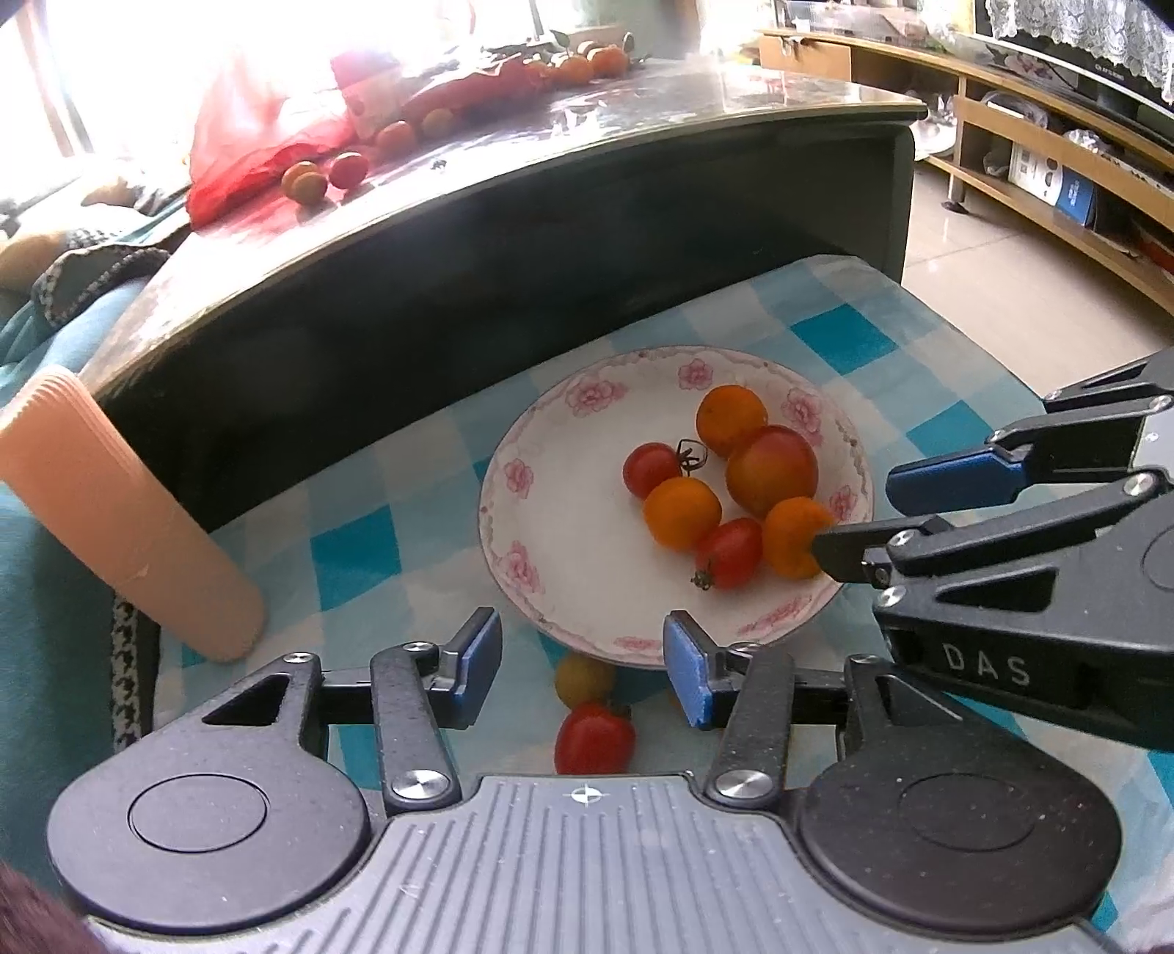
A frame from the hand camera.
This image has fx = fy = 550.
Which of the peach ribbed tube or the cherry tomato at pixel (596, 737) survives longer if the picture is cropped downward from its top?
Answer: the cherry tomato
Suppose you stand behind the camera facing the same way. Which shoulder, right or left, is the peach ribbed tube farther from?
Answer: right
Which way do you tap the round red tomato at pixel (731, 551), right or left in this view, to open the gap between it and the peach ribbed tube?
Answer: right
